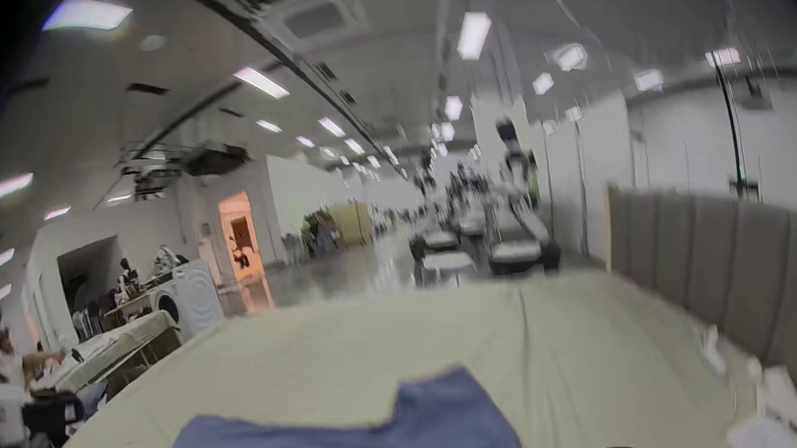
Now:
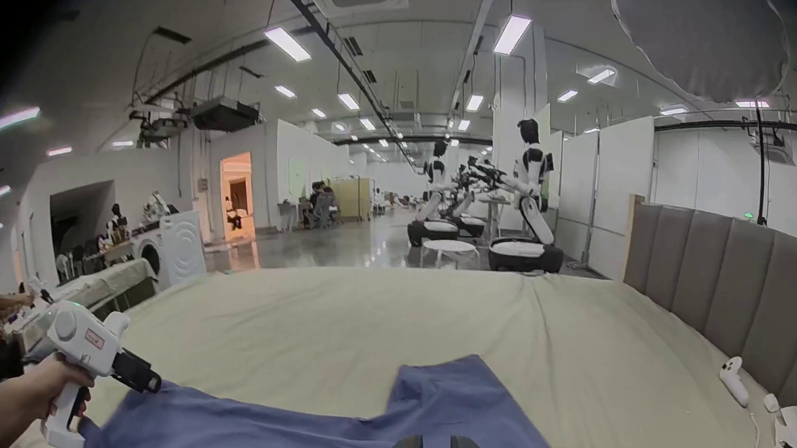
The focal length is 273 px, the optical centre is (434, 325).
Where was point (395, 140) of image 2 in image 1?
[384, 157]
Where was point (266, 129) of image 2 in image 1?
[257, 166]
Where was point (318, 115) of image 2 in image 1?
[304, 144]
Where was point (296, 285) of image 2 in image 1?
[310, 321]
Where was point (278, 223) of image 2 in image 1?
[284, 257]
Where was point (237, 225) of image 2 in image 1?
[245, 264]
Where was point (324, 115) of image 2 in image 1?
[311, 143]
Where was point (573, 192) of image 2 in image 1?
[563, 181]
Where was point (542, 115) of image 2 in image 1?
[517, 111]
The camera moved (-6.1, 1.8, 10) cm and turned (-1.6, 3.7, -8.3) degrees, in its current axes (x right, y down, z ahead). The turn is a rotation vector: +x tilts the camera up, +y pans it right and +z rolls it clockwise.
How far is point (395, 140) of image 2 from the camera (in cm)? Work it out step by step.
In image 1: (384, 157)
Lens distortion: too large to triangulate
Depth ~ 669.3 cm
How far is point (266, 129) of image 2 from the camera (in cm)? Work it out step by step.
In image 1: (257, 166)
Lens distortion: too large to triangulate
Depth ~ 492.9 cm
